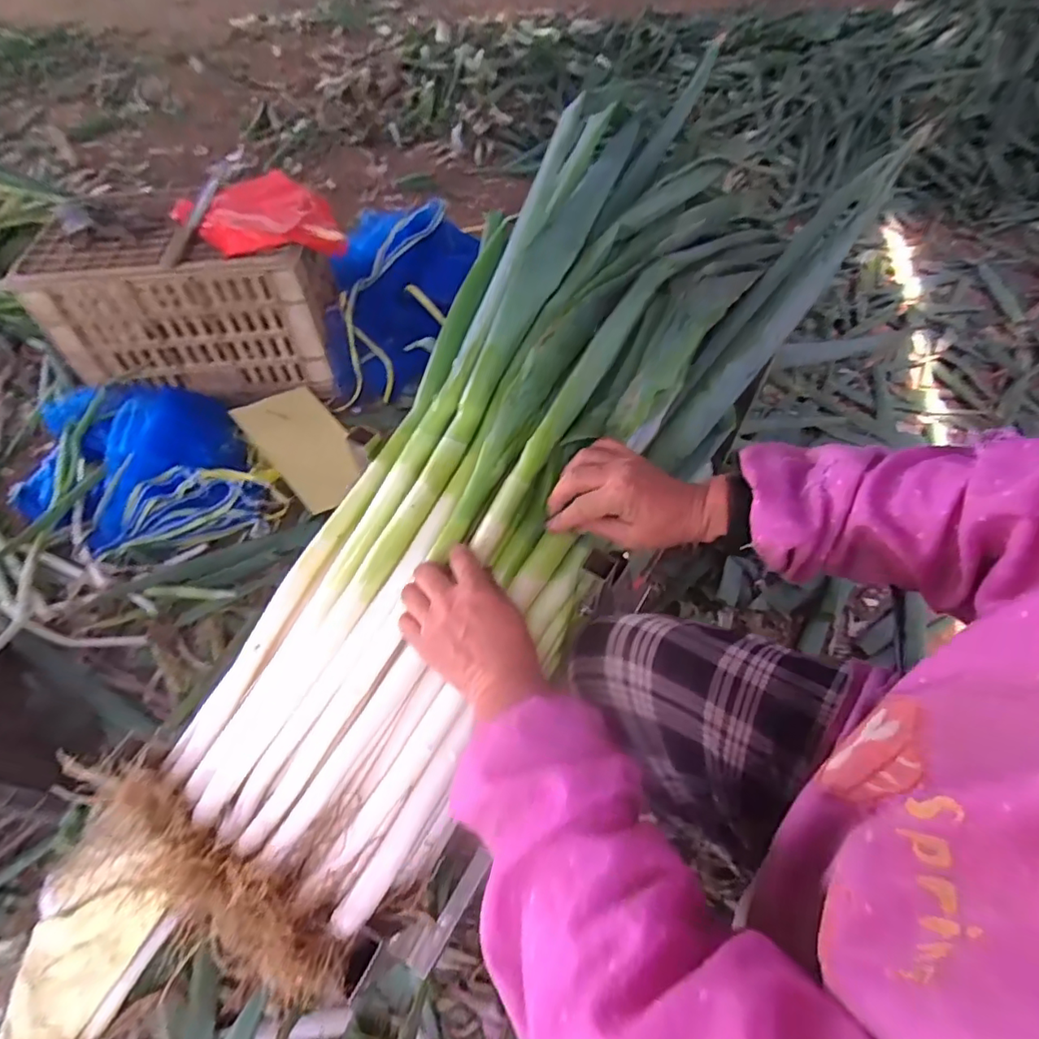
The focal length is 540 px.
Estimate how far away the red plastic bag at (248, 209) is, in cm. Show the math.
Opposite edges: (171, 215), (333, 214)
Real size ≈ 31.0 cm
Size in the image = √((333 − 171)² + (215 − 214)²) = 162 px
Distance from the camera = focal length × real size / size in the image = 540 × 31.0 / 162 = 103.3 cm
